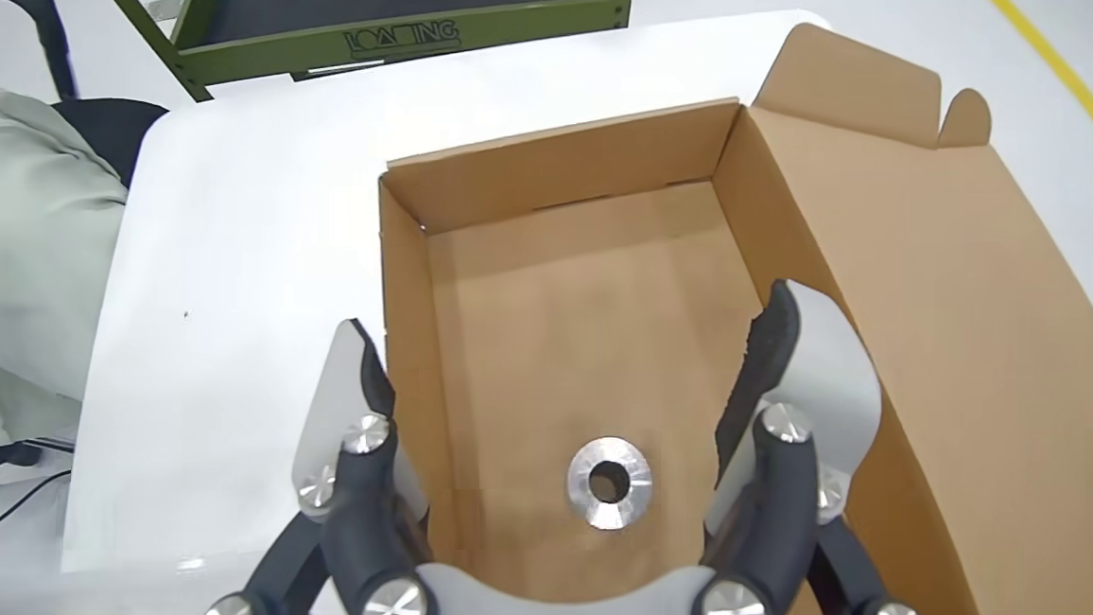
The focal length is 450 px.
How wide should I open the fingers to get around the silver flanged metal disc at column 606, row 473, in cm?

approx. 3.8 cm

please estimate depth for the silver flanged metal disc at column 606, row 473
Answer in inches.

approx. 8.0 in

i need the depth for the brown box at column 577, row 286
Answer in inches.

approx. 11.4 in

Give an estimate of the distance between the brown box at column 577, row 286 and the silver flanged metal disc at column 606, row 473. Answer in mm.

approx. 124 mm

